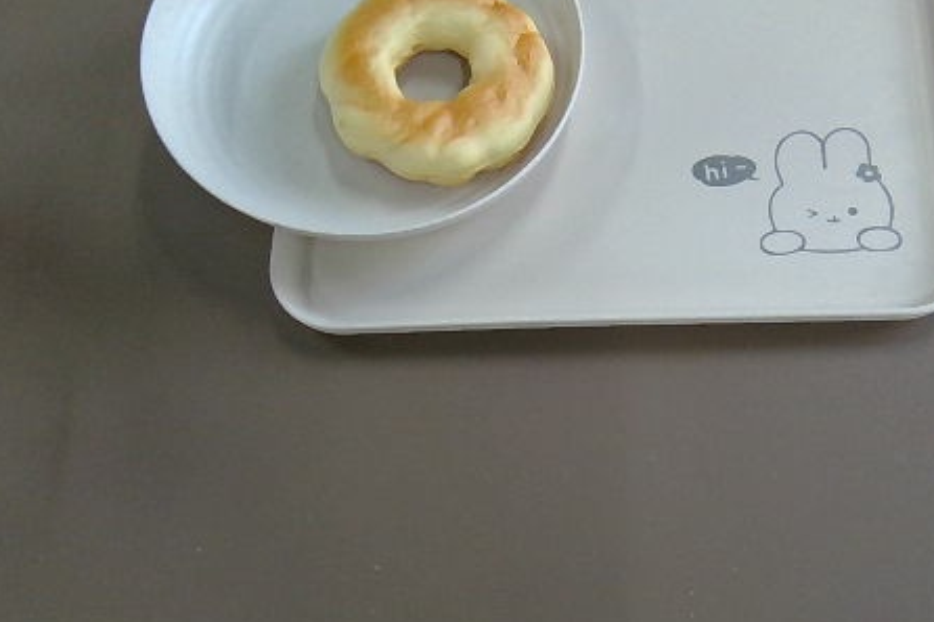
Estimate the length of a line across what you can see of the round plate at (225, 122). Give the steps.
Real size ≈ 19.2 cm
Opposite edges: (143, 84), (576, 84)
Size in pixels = 576 − 143 = 433 px
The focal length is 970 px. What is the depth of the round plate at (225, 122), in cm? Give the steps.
Distance from the camera = focal length × real size ÷ size in pixels = 970 × 19.2 ÷ 433 = 43.0 cm
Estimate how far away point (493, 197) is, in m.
0.414
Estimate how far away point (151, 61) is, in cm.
43.1
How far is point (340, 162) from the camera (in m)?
0.444
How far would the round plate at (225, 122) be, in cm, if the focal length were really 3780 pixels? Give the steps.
Distance from the camera = focal length × real size ÷ size in pixels = 3780 × 19.2 ÷ 433 = 167.6 cm
